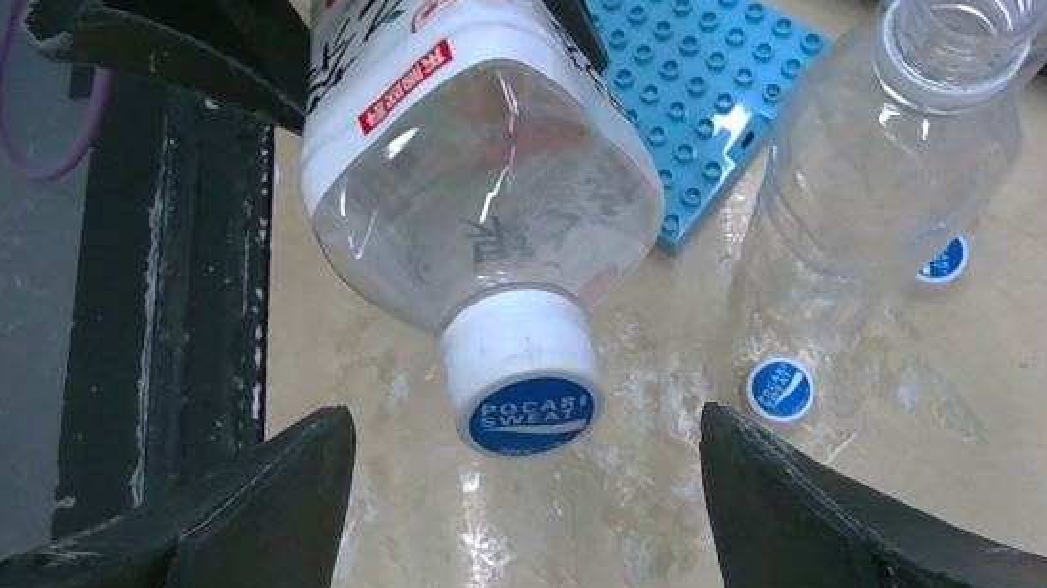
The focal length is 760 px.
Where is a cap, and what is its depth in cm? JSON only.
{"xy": [519, 355], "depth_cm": 13.6}
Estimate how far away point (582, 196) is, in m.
0.164
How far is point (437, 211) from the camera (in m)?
0.157
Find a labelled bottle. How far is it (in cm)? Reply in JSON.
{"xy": [485, 188], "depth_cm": 15.4}
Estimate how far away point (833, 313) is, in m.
0.310
